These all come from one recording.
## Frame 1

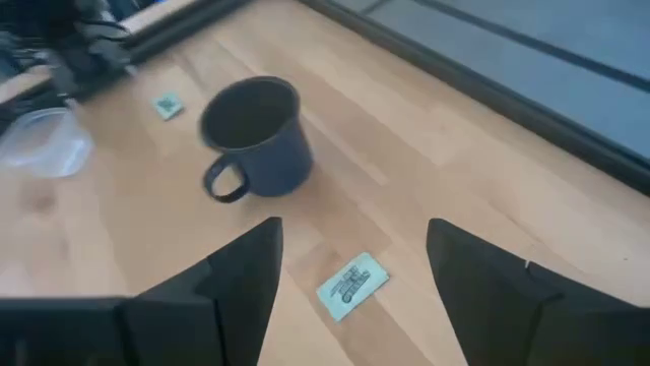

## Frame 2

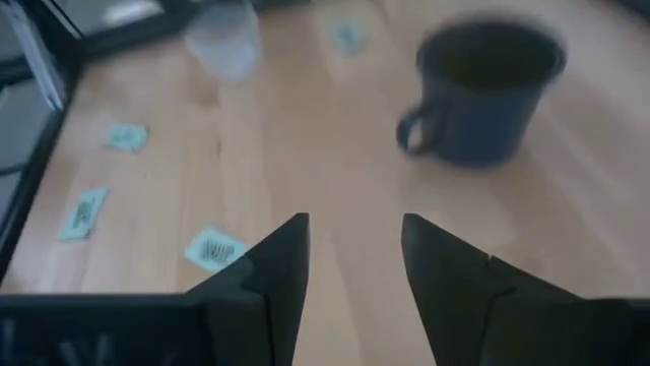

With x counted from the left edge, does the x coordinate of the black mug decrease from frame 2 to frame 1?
yes
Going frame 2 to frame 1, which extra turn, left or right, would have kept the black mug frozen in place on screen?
left
